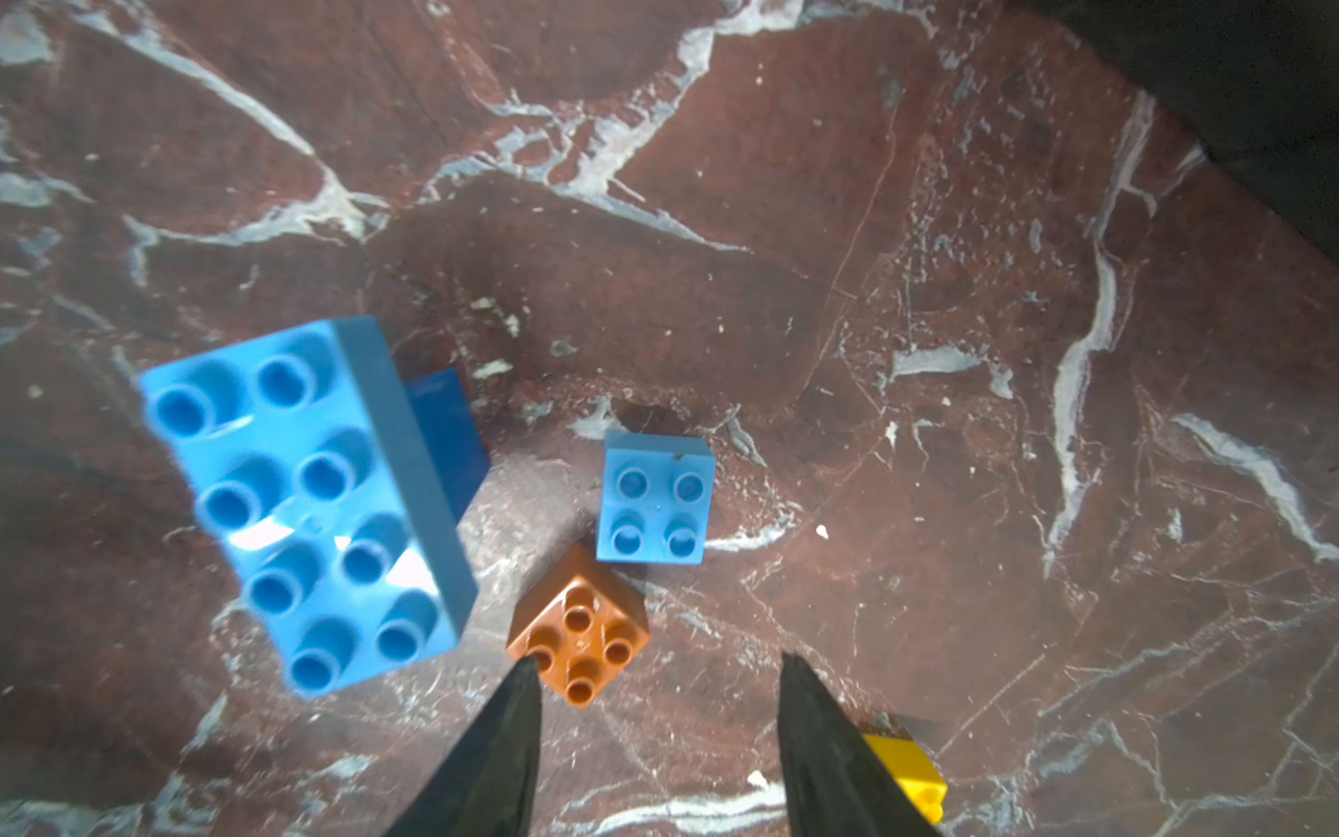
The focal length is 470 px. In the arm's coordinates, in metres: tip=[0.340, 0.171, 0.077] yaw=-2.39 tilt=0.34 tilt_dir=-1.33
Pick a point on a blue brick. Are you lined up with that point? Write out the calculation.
Blue brick: at (286, 416)
Going straight down, the gripper lands at: (635, 568)
Gap right in the picture: about -0.065 m
Gap up in the picture: about 0.050 m
Picture right, in the arm's axes = (cos(yaw), sin(yaw)) = (cos(-2.39), sin(-2.39)) = (-0.731, -0.683)
Picture up, in the arm's axes = (-sin(yaw), cos(yaw)) = (0.683, -0.731)
Move = gap right * picture right + gap up * picture up = -0.065 * (-0.731, -0.683) + 0.050 * (0.683, -0.731) = (0.082, 0.008) m
Goal = tip + move = (0.340, 0.171) + (0.082, 0.008) = (0.422, 0.179) m
Distance to move = sqrt(0.082^2 + 0.008^2) = 0.082 m
Lined up (within 0.02 m)? 0.082 >= 0.02, so no
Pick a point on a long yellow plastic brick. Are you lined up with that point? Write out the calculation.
Long yellow plastic brick: at (899, 754)
Going straight down, the gripper lands at: (635, 568)
Gap right in the picture: about 0.108 m
Gap up in the picture: about -0.088 m
Picture right, in the arm's axes = (cos(yaw), sin(yaw)) = (cos(-2.39), sin(-2.39)) = (-0.731, -0.683)
Picture up, in the arm's axes = (-sin(yaw), cos(yaw)) = (0.683, -0.731)
Move = gap right * picture right + gap up * picture up = 0.108 * (-0.731, -0.683) + (-0.088) * (0.683, -0.731) = (-0.139, -0.009) m
Goal = tip + move = (0.340, 0.171) + (-0.139, -0.009) = (0.201, 0.162) m
Distance to move = sqrt((-0.139)^2 + (-0.009)^2) = 0.139 m
Lined up (within 0.02 m)? 0.139 >= 0.02, so no
